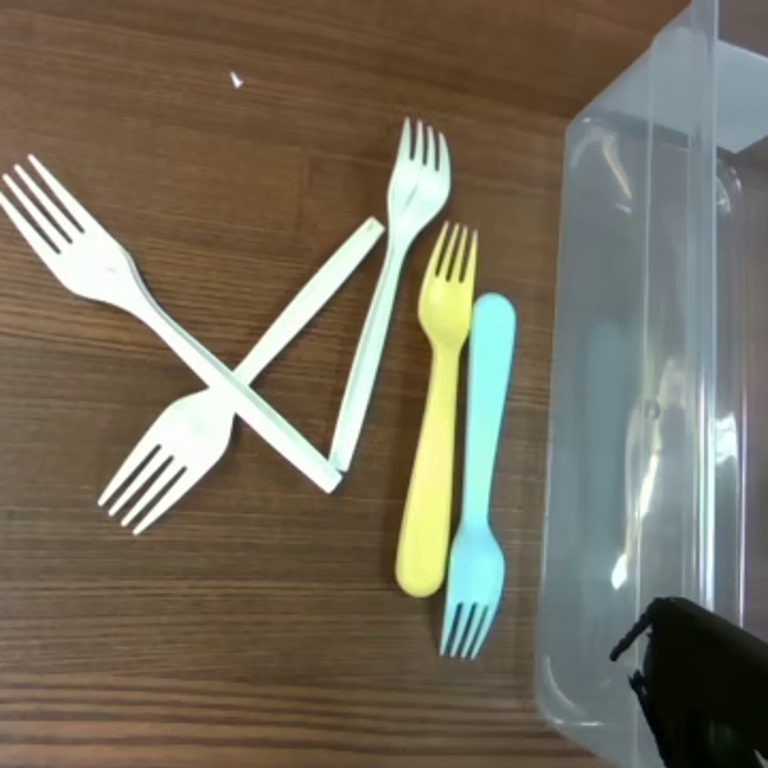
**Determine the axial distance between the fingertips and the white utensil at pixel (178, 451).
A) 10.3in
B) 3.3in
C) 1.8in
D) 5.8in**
D) 5.8in

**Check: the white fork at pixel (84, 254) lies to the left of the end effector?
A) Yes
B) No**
A) Yes

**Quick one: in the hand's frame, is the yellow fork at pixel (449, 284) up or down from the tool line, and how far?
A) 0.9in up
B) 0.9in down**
B) 0.9in down

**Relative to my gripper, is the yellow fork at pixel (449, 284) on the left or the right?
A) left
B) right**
B) right

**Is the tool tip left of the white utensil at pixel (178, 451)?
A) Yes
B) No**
B) No

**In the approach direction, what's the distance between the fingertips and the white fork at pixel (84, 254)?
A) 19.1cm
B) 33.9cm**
A) 19.1cm

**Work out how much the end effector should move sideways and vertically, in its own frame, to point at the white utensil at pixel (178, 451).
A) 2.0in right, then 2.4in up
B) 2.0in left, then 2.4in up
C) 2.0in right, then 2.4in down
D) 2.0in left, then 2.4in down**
D) 2.0in left, then 2.4in down

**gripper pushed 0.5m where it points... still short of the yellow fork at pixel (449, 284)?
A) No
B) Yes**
A) No

